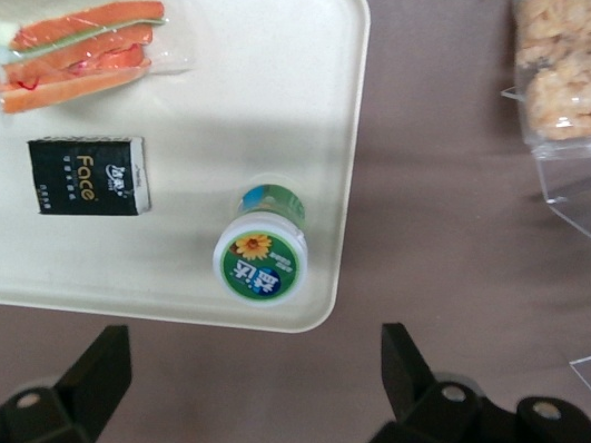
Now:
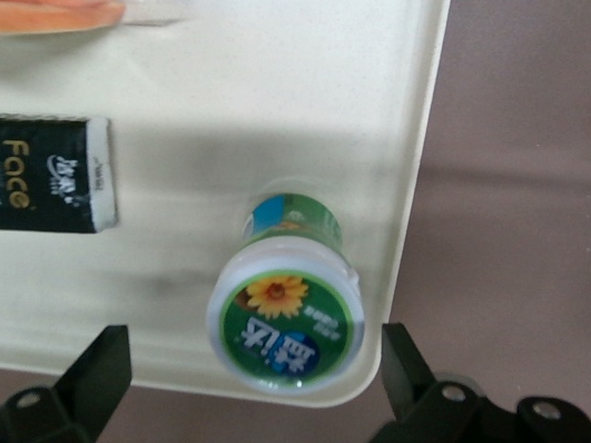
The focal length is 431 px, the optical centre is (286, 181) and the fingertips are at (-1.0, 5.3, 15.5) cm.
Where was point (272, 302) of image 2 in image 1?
[251, 250]
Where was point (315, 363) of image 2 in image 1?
[278, 286]
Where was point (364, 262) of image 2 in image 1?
[321, 230]
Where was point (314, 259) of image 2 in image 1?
[276, 225]
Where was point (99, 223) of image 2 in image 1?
[139, 208]
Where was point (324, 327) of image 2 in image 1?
[282, 264]
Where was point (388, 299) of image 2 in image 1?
[338, 255]
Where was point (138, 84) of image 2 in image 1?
[162, 113]
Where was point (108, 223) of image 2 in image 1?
[145, 208]
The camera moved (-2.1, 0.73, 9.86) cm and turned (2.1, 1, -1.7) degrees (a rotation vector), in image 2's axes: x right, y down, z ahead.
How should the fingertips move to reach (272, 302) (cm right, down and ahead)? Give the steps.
In image 1: (251, 250)
Lens distortion: small
With the camera's turn undone = (251, 250) rotated by (-2.1, -1, 1.7) degrees = (241, 265)
Disparity in y = 265 − 302 = -37 px
Pixels from centre = 265 − 181 = 84 px
Depth = (focal length × move down − pixels from centre × move ahead) / disparity = (431 × 0.73 − 84 × 9.86) / (-37) = (314.63 − 828.24) / (-37) = -513.61 / (-37) = 13.9 cm
Right of the camera = (x − centre x) × depth / focal length = (272 − 286) × 13.9 / 431 = -0.5 cm
Down from the camera = (y − centre y) × depth / focal length = (302 − 181) × 13.9 / 431 = 3.9 cm
From the fingertips = (right, down, depth) − fingertips = (-0.5, 3.9, 13.9) − (-1.0, 5.3, 15.5) = (0.5, -1.4, -1.6) cm
If I closed now, would that point be between the fingertips? maybe
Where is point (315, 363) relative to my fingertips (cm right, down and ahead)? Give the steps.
In image 1: (278, 286)
Lens distortion: small
With the camera's turn undone = (278, 286) rotated by (-2.1, -1, 1.7) degrees = (267, 303)
Disparity in y = 303 − 363 = -60 px
Pixels from centre = 303 − 181 = 122 px
Depth = (focal length × move down − pixels from centre × move ahead) / disparity = (431 × 0.73 − 122 × 9.86) / (-60) = (314.63 − 1202.92) / (-60) = -888.29 / (-60) = 14.8 cm
Right of the camera = (x − centre x) × depth / focal length = (315 − 286) × 14.8 / 431 = 1.0 cm
Down from the camera = (y − centre y) × depth / focal length = (363 − 181) × 14.8 / 431 = 6.2 cm
From the fingertips = (right, down, depth) − fingertips = (1.0, 6.2, 14.8) − (-1.0, 5.3, 15.5) = (2.0, 0.9, -0.7) cm
If I closed now, would that point be between the fingertips? yes
